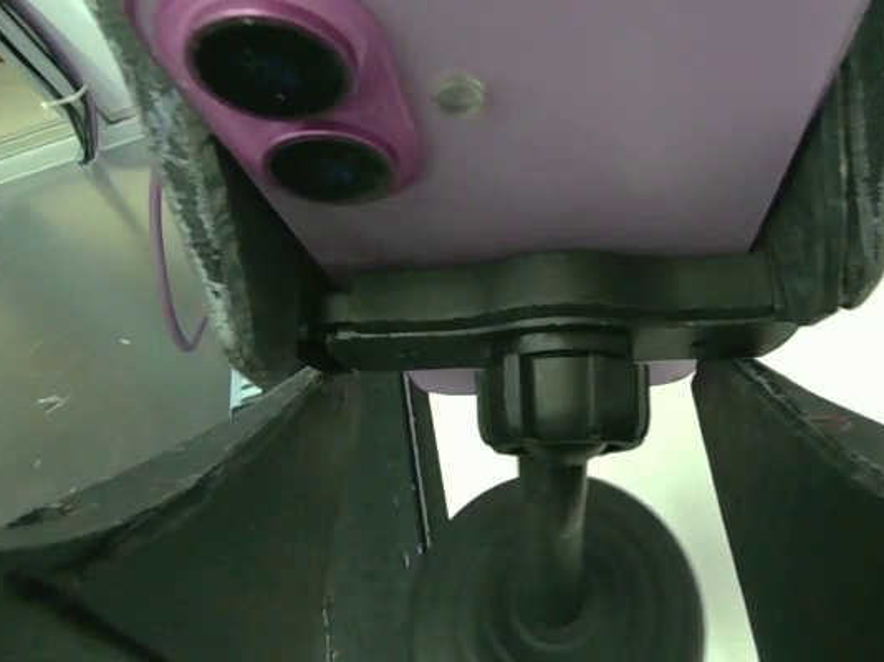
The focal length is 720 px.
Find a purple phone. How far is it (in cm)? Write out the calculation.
Location: (500, 58)
Edge pixels: (169, 74), (833, 74)
Size in pixels = 833 - 169 = 664 px
True size ≈ 6.7 cm
Distance = focal length × true size / size in pixels = 720 × 6.7 / 664 = 7.3 cm
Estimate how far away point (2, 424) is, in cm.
54.1
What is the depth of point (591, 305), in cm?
10.6
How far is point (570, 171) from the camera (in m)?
0.089
